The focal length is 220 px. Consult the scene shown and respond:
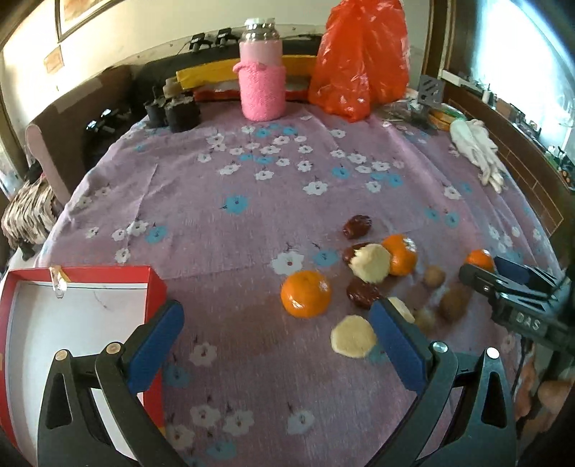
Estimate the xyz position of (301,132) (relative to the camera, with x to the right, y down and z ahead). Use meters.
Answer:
(0.038, -0.158, 0.311)

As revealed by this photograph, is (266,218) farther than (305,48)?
No

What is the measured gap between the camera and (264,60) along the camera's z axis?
260 millimetres

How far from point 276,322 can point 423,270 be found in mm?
139

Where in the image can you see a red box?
[71, 323]

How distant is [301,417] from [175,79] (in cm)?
53.9

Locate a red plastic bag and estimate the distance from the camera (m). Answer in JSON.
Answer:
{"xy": [359, 60], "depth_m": 0.264}

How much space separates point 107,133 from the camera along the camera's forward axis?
901mm

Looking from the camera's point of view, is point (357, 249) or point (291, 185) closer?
point (357, 249)

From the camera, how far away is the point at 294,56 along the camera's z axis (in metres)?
0.318

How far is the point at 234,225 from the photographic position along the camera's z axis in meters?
0.203

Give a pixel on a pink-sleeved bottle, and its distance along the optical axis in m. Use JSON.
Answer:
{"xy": [262, 90], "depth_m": 0.297}

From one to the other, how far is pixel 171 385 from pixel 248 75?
390 mm

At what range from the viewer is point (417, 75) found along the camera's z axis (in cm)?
111.3

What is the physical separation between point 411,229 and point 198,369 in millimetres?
228

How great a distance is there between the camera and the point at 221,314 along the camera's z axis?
15.2cm

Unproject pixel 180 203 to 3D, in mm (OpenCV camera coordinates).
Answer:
(-103, -35, 223)

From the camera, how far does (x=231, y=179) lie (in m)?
0.245

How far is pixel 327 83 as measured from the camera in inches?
12.33

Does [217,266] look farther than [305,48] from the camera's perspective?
No
